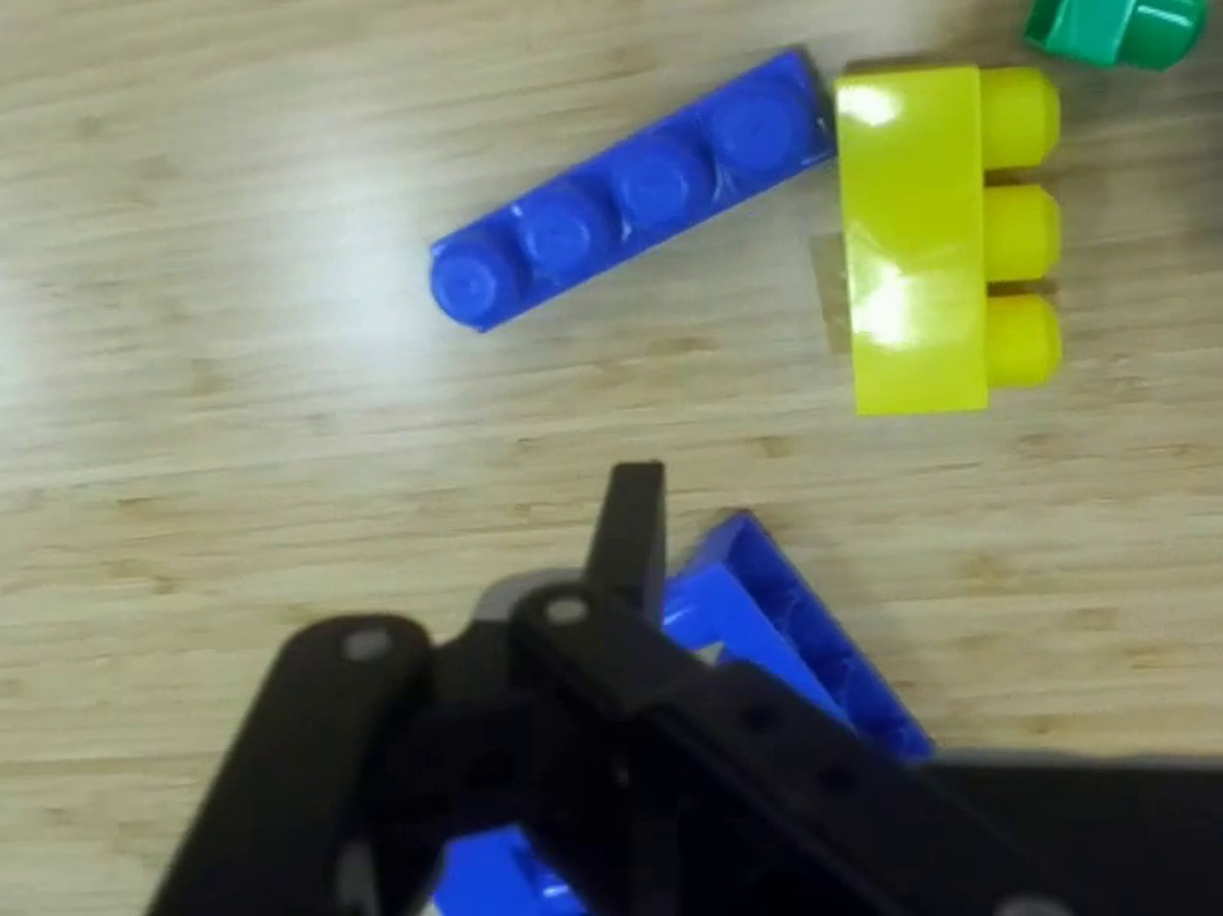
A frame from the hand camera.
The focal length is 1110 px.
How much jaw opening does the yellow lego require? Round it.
0.06m.
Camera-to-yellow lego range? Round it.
0.29m.
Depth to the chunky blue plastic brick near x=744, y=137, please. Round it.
0.30m.
